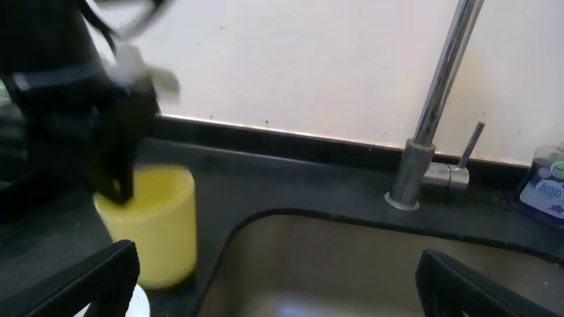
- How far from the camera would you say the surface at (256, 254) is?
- about 31.5 centimeters
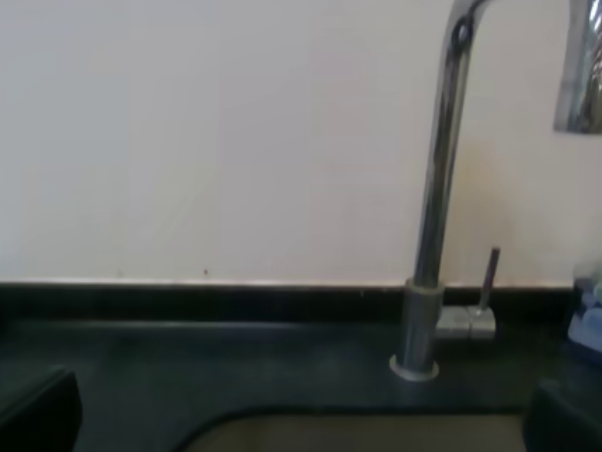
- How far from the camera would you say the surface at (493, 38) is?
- about 45.0 centimeters
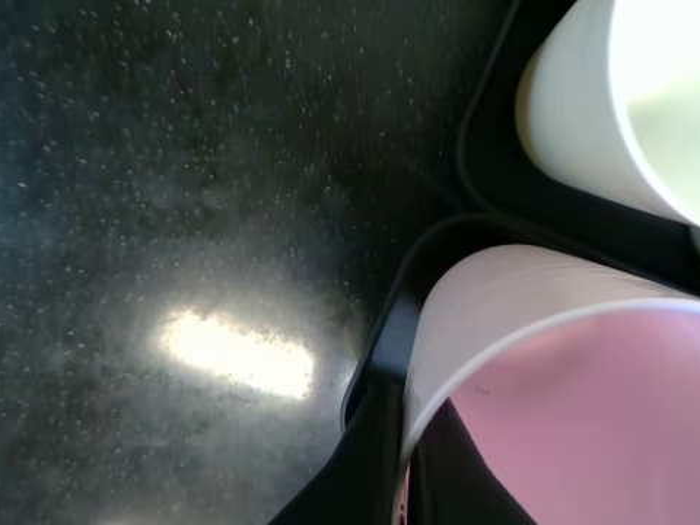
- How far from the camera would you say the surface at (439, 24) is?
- about 17.1 centimeters
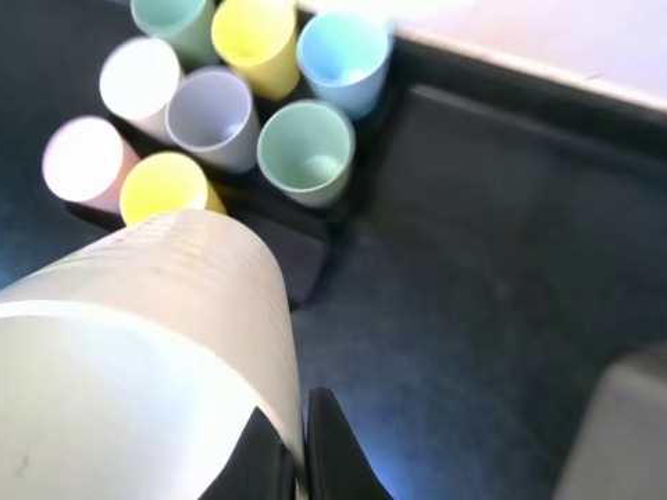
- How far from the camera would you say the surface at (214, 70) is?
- about 36.5 centimeters
